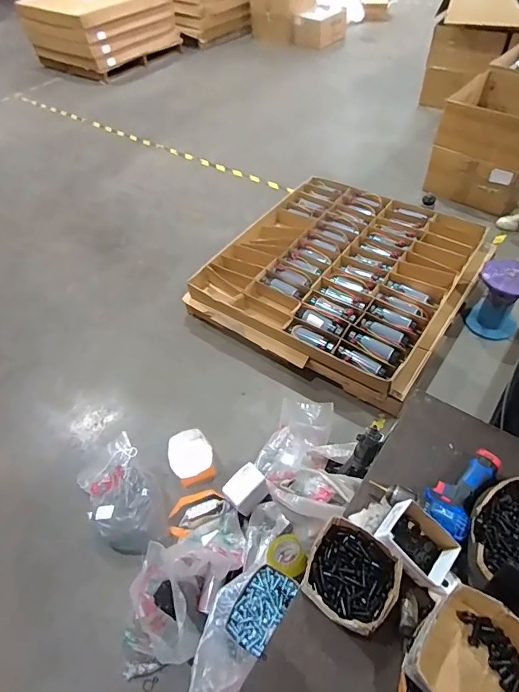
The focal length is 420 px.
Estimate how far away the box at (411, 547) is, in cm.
76.0
